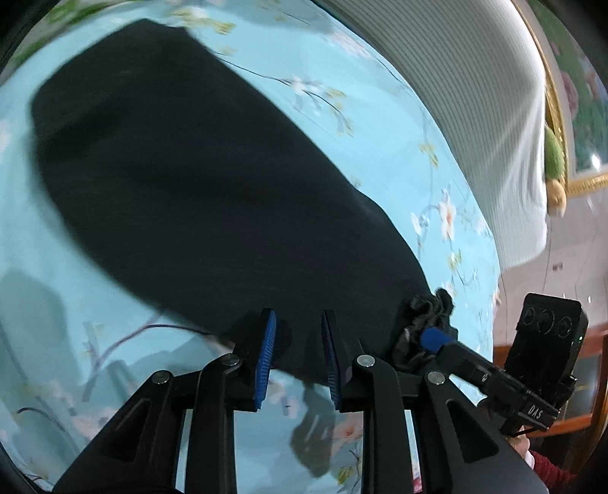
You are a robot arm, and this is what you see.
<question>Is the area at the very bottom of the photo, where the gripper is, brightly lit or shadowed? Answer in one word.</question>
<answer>Shadowed</answer>
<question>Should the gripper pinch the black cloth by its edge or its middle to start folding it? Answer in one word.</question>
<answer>Edge</answer>
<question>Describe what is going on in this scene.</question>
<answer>A gripper with two jaws is held over a light blue floral fabric, with a piece of black cloth spread out on it. A second gripper at the right appears to be holding a bunched-up part of the black cloth. In the background are a pale ribbed surface, a gold-framed picture and a tiled floor.</answer>
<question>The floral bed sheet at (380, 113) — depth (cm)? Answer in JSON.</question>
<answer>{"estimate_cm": 29.9}</answer>
